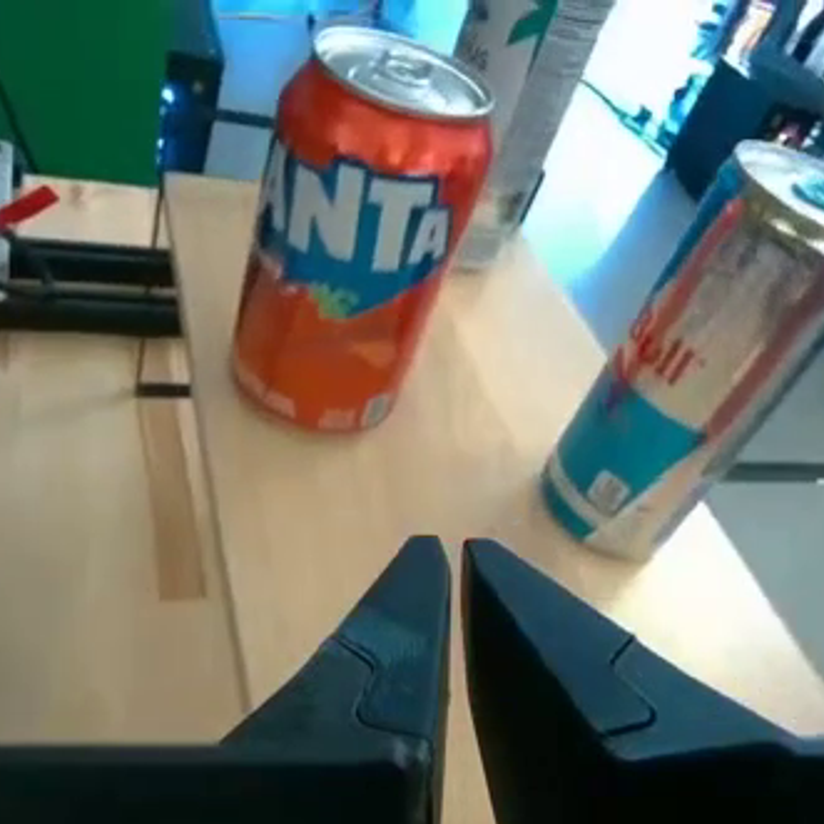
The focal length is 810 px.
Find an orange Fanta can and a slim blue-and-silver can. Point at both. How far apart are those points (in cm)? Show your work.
Orange Fanta can: at (347, 225), depth ≈ 22.9 cm
Slim blue-and-silver can: at (725, 349), depth ≈ 22.6 cm
Offset across the image ≈ 11.2 cm
Depth offset = 22.9 - 22.6 = 0.3 cm
Straight-line distance = √(offset across the image² + depth offset²) = √(11.2² + 0.3²) = 11.2 cm
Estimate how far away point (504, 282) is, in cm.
40.6
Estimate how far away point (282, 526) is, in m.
0.259
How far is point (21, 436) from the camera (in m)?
0.437
